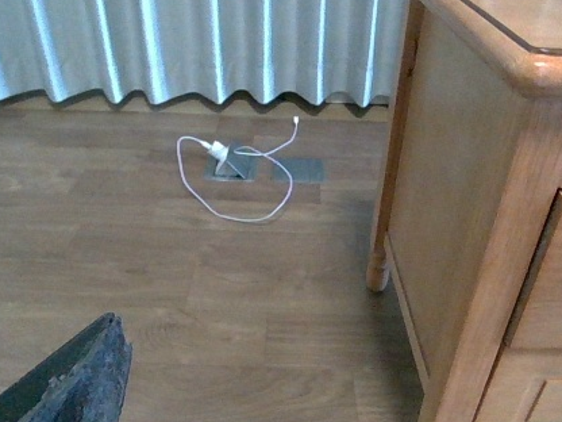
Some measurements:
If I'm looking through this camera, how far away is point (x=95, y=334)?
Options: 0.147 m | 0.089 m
0.089 m
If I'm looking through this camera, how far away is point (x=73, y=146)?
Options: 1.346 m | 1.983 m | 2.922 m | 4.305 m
1.346 m
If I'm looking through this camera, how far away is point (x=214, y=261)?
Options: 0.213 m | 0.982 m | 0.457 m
0.982 m
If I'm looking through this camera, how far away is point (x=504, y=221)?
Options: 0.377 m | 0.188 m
0.377 m
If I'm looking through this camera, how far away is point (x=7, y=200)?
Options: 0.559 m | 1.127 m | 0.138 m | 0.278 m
1.127 m
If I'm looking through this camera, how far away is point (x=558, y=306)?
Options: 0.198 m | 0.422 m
0.422 m
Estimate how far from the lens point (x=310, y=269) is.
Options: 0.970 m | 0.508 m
0.970 m
